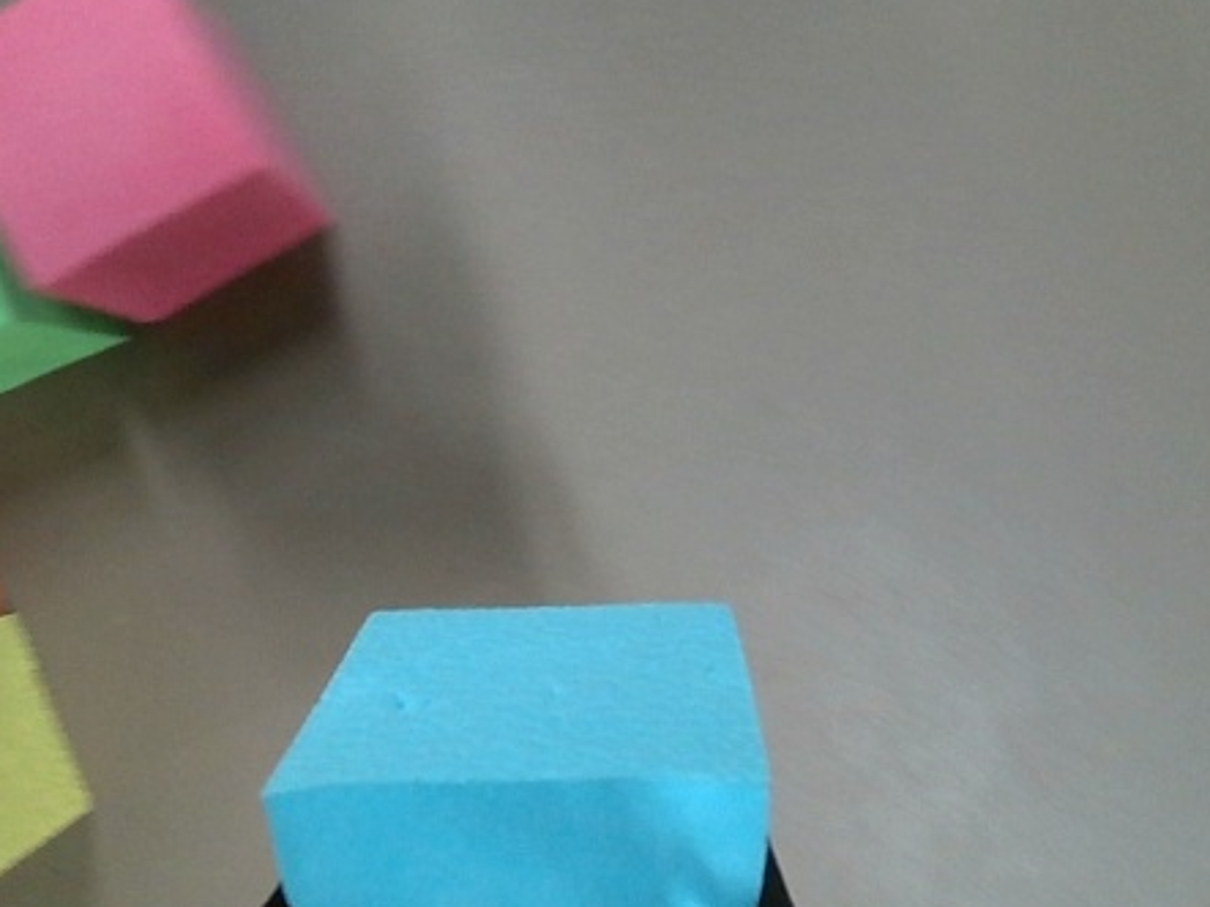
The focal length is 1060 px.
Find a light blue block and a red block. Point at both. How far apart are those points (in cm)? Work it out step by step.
Light blue block: pixel (517, 804), depth ≈ 11.6 cm
Red block: pixel (135, 178), depth ≈ 22.7 cm
Offset in the image plane ≈ 13.6 cm
Depth offset = 22.7 − 11.6 = 11.1 cm
Straight-line distance = √(offset in the image plane² + depth offset²) = √(13.6² + 11.1²) = 17.6 cm
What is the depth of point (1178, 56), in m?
0.291
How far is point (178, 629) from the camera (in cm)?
29.0
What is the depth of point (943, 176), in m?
0.290
